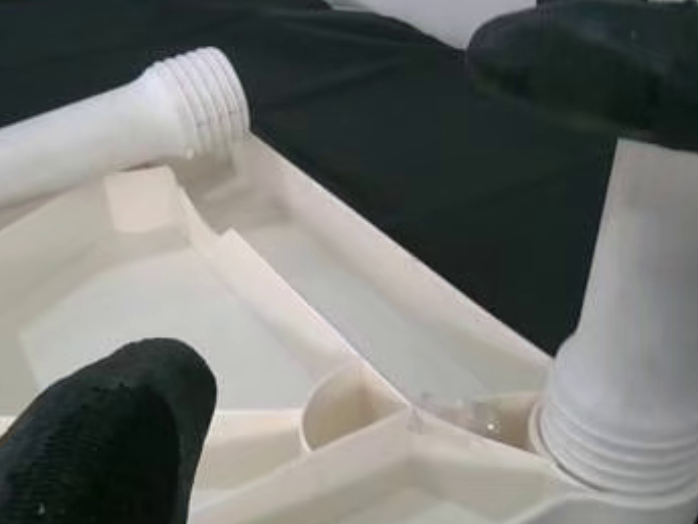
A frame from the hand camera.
> Estimate how far from the lens the point at 217,302 is.
35.9 centimetres
> Distance of the point at 280,106 from the lens?
56.4 centimetres
> Please tell me the depth of the point at 122,288 as seen from the camera.
36.9 centimetres
> Is the point at 59,264 located more distant from the camera compared to the point at 201,23?
no
> How much is the distance from the point at 217,302 to the point at 201,23?
45.9 centimetres
> In this picture, how far from the camera is the point at 172,146?
39.4 centimetres
